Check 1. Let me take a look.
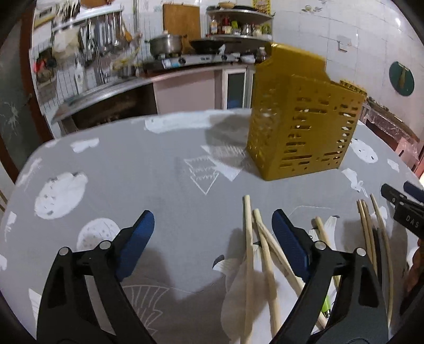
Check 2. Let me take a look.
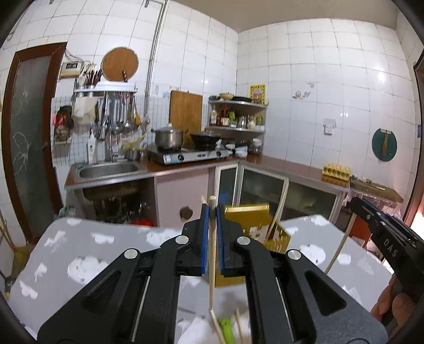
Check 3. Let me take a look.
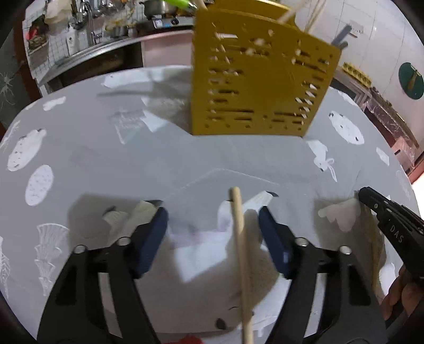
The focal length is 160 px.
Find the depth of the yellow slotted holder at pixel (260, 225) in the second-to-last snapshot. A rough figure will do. 355 millimeters.
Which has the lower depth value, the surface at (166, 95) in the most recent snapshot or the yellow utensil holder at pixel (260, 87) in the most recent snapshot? The yellow utensil holder at pixel (260, 87) in the most recent snapshot.
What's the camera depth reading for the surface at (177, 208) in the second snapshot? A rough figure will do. 1313 millimeters.
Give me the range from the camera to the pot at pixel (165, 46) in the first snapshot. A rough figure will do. 874 millimeters.
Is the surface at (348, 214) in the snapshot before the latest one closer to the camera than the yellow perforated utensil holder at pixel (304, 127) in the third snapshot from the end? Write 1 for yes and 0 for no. 0
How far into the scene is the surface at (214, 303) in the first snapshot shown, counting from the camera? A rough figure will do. 97 millimeters.
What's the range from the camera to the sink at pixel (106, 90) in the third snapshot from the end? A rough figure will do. 688 millimeters.
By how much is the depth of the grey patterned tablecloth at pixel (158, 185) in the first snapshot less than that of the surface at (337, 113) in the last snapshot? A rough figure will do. 70 millimeters.
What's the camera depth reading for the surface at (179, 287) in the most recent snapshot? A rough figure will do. 90 millimeters.
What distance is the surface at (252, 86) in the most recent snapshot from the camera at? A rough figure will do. 134 millimeters.
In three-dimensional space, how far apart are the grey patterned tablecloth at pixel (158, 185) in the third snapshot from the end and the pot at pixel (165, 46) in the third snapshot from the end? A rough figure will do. 1140 millimeters.
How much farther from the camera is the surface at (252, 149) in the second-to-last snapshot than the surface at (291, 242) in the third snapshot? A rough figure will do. 1963 millimeters.
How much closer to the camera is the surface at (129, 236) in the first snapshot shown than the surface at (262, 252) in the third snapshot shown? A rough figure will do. 33 millimeters.
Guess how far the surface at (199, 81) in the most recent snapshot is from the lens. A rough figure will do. 126 millimeters.
